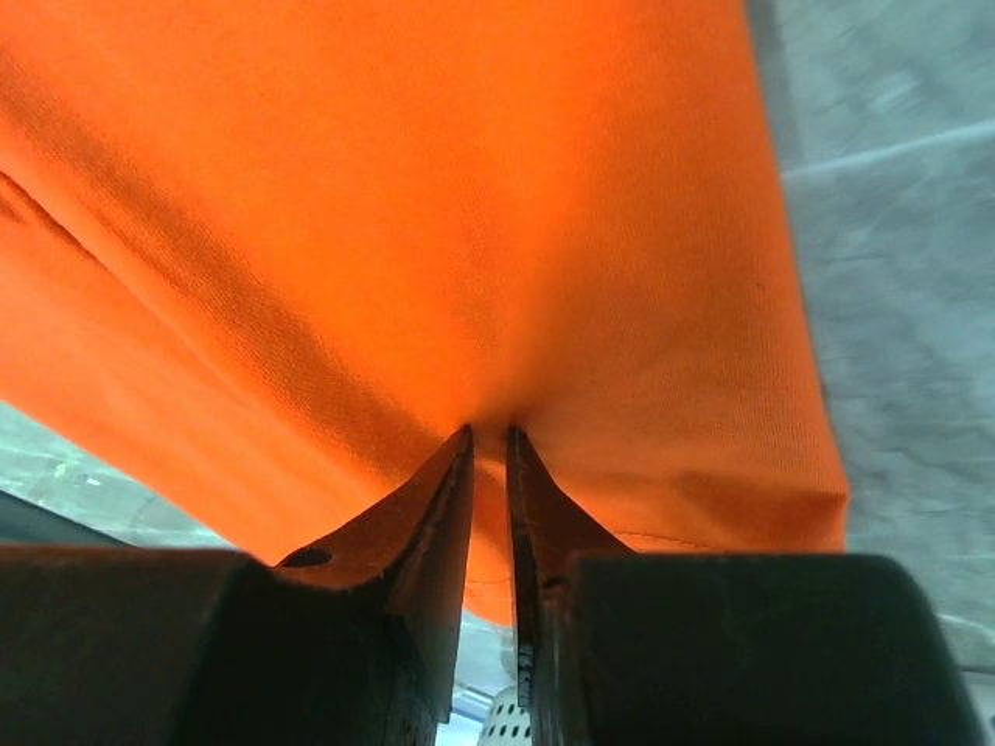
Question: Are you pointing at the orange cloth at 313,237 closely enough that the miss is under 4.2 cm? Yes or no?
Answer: no

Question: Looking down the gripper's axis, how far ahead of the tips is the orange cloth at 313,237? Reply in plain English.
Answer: Projected onto the approach axis, the distance from the fingertips to the orange cloth at 313,237 comes to 0.7 cm.

